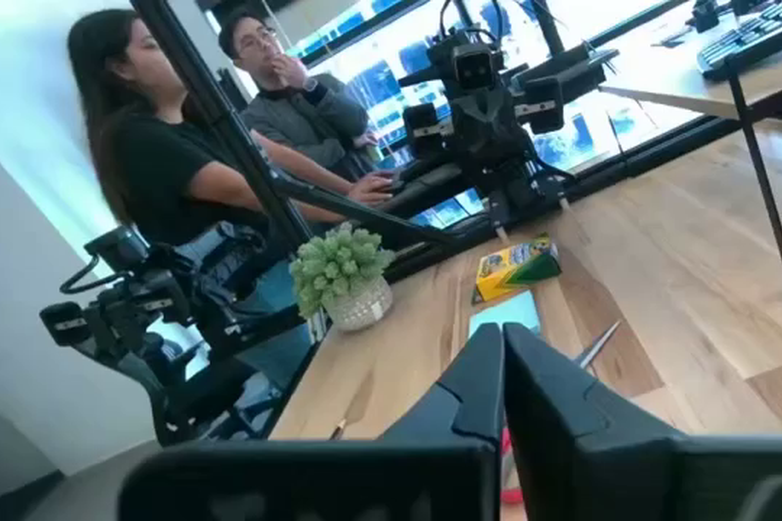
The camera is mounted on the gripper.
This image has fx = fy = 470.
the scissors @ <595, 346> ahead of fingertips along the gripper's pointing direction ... 0.25 m
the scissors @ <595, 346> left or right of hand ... Right
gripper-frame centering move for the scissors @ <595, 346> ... Right: 0.10 m, down: 0.15 m
